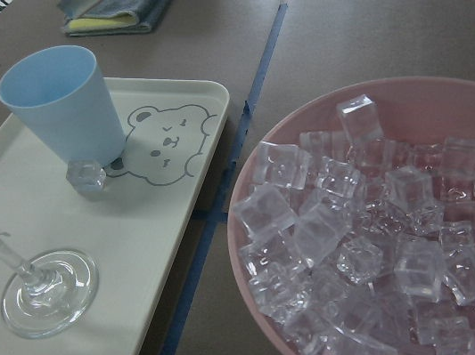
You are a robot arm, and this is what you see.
point-to-point distance the pink bowl at [423, 110]–the light-blue cup at [55, 89] = 0.301 m
the light-blue cup physical width = 0.073 m
the pink bowl or the ice at [85, 173] farther away = the ice
